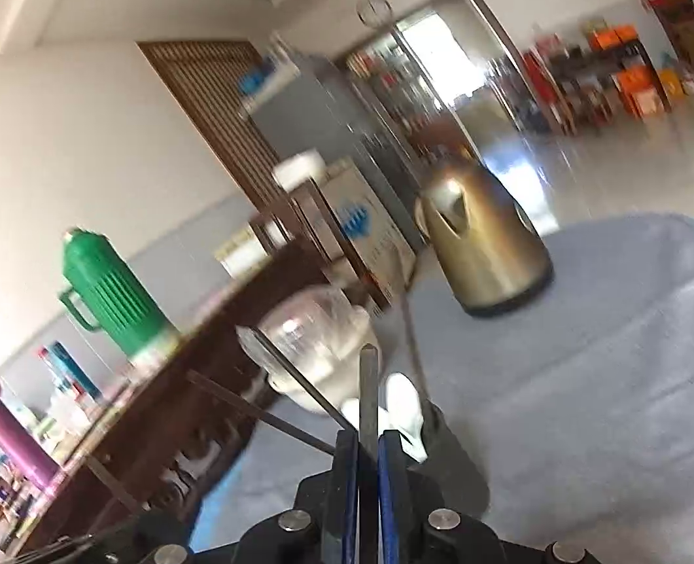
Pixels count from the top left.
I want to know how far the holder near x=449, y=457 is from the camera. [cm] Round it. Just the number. 28
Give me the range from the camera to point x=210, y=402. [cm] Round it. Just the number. 66
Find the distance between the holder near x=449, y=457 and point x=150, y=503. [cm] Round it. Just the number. 48
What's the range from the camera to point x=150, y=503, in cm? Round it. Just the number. 49
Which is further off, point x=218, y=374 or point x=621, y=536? point x=218, y=374
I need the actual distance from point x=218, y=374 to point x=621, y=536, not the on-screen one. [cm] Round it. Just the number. 67
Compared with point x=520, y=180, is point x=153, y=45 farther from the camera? no
